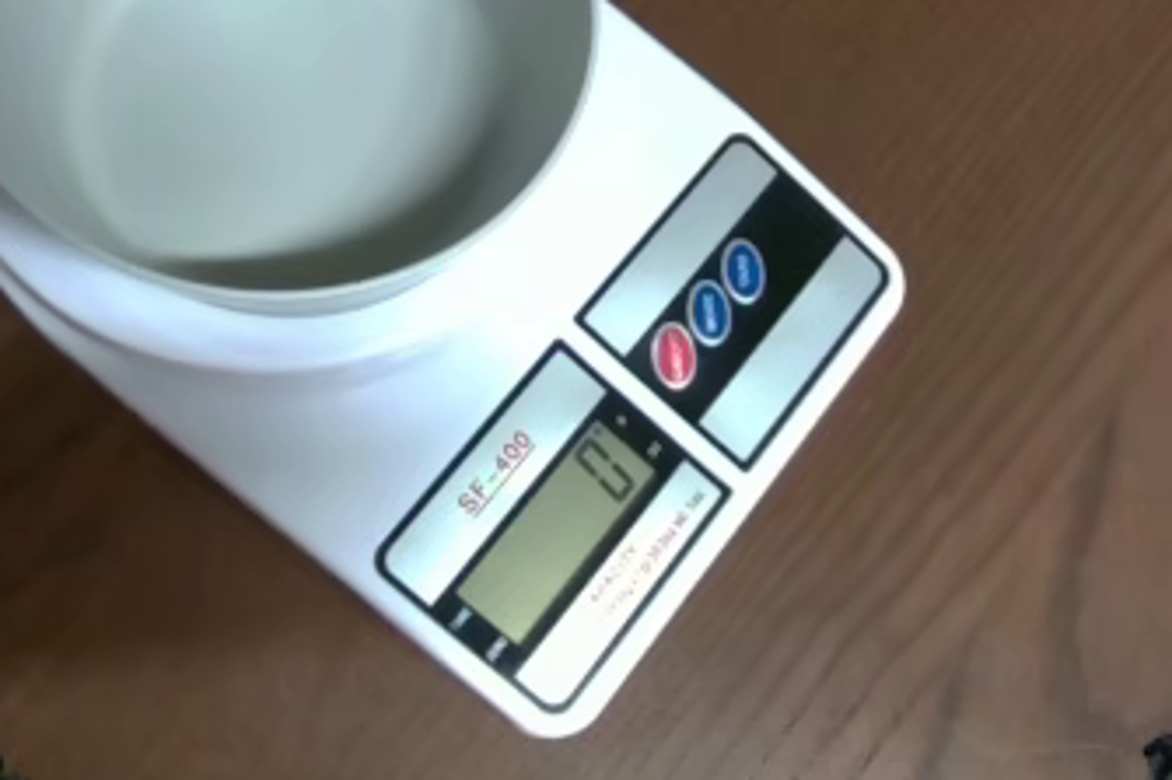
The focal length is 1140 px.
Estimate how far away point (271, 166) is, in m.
0.24
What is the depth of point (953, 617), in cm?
29.2
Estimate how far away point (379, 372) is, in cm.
25.8
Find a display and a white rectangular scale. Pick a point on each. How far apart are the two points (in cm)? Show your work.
Display: at (509, 589), depth ≈ 25.6 cm
White rectangular scale: at (519, 473), depth ≈ 26.1 cm
Gap in the image plane ≈ 2.6 cm
Depth gap = 26.1 - 25.6 = 0.5 cm
Straight-line distance = √(gap in the image plane² + depth gap²) = √(2.6² + 0.5²) = 2.6 cm
